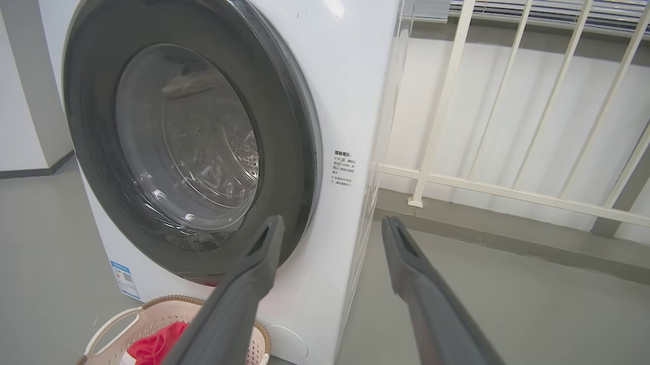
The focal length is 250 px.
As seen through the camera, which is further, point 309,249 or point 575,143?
point 575,143

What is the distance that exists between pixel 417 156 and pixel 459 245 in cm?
47.4

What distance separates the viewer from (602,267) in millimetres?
998

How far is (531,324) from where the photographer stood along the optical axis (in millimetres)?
737

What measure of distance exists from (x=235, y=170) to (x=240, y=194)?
4.4 cm

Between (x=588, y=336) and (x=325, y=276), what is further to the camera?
(x=588, y=336)

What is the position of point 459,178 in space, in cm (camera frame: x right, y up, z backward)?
(67.0, 12.1, -122.3)

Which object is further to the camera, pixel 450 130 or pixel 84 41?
pixel 450 130

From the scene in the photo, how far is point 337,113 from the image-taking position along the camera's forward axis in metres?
0.314

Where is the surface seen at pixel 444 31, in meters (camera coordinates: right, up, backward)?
(0.523, 0.748, -1.056)

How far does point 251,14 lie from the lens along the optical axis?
0.857ft

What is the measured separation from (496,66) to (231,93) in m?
1.233

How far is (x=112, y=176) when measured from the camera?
0.460 metres

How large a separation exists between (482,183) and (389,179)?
440 mm

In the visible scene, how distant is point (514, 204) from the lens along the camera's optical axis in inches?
50.16

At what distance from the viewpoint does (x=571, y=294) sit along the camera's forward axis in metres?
0.872

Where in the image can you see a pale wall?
(488, 99)

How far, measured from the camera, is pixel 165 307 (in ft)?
1.747
